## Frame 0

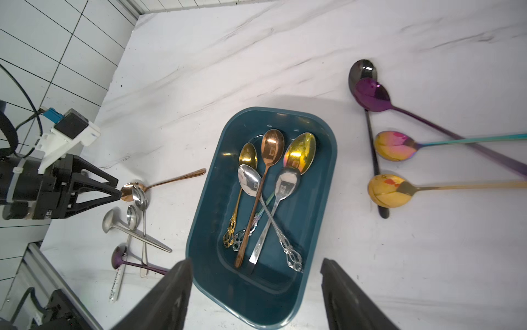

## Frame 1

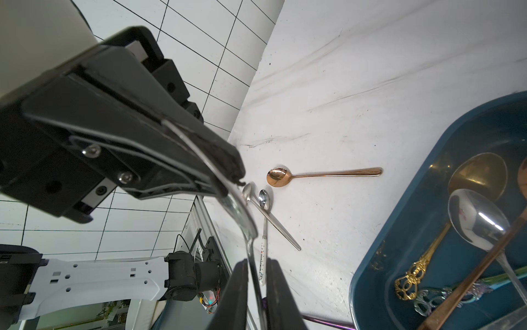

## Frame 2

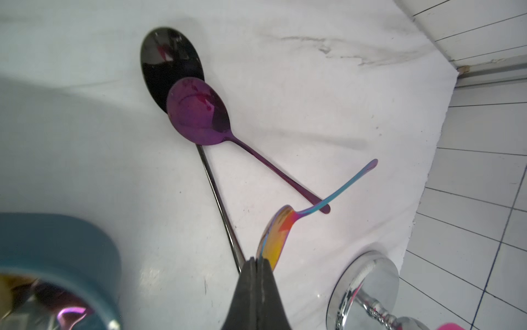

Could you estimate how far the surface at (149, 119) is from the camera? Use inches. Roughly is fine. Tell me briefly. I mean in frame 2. Roughly 5 inches from the viewpoint.
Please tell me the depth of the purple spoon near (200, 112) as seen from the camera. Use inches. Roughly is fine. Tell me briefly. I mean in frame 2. Roughly 5 inches.
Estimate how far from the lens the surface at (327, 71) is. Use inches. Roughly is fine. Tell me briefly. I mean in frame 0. About 12 inches.
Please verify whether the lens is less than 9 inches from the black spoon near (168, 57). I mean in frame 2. Yes
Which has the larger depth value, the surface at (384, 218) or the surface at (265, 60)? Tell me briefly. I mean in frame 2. Looks like the surface at (384, 218).
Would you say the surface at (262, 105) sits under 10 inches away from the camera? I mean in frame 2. Yes
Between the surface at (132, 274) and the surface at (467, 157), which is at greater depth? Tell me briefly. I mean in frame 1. The surface at (132, 274), I'd say.
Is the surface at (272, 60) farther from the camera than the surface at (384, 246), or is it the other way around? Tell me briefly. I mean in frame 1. The surface at (272, 60) lies farther out.
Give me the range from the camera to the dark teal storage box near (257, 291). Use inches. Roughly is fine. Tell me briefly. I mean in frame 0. Looks like 10 inches.
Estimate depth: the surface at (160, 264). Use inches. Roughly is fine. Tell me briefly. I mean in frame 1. 15 inches from the camera.
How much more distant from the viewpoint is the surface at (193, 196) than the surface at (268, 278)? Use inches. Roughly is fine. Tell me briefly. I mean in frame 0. That's about 3 inches.
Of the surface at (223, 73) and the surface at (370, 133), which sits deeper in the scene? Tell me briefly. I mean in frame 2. Farther: the surface at (370, 133)
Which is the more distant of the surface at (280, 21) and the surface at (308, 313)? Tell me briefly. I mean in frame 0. That's the surface at (280, 21).
